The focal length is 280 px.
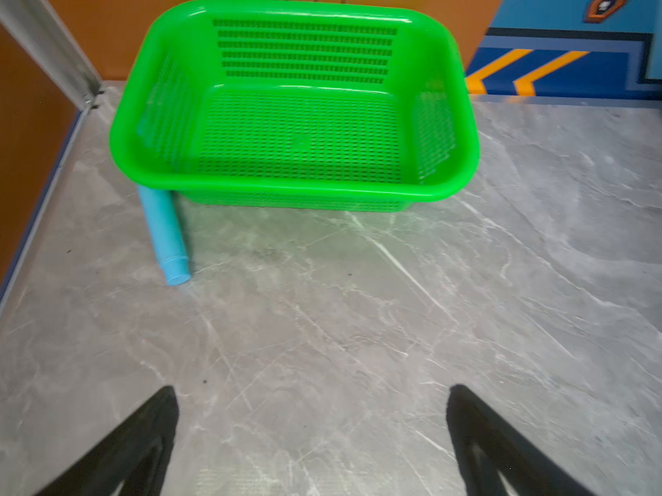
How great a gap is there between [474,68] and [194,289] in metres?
0.508

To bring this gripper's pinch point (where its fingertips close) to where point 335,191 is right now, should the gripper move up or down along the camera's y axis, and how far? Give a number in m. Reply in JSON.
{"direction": "up", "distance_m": 0.099}

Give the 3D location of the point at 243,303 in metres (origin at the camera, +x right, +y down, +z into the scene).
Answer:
(-0.101, 0.058, 0.312)

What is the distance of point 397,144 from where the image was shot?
40.0 centimetres

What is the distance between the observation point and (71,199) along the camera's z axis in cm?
34.0

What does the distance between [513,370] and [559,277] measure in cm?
12.7

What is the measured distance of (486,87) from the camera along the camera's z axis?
47.4cm

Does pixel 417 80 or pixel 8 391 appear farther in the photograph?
pixel 417 80

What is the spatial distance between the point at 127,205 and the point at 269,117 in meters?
0.223

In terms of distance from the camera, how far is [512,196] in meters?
0.389

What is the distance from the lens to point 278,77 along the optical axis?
41.2 centimetres

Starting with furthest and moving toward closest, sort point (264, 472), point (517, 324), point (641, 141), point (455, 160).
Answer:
point (641, 141) → point (517, 324) → point (455, 160) → point (264, 472)

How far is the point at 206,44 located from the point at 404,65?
0.904 ft

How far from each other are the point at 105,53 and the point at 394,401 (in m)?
0.604

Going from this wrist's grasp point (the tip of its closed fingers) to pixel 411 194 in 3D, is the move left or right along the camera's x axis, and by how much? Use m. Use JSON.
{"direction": "right", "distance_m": 0.081}

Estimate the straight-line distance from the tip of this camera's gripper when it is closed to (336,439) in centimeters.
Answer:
21.9

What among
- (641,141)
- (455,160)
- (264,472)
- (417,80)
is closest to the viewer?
(264,472)

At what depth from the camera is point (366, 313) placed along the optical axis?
319 mm

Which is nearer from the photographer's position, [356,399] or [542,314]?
[356,399]

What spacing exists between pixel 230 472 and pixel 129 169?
283 mm

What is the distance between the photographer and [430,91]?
365mm

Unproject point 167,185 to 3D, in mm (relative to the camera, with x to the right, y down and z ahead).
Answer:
(-153, -55, 250)

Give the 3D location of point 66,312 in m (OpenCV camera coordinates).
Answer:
(-0.296, 0.067, 0.294)

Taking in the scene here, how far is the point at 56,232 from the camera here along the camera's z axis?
324mm

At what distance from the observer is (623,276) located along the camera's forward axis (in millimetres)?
359

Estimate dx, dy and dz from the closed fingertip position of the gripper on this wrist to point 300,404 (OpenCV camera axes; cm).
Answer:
(-2.6, 9.9, 18.7)

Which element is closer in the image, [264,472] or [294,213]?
[264,472]
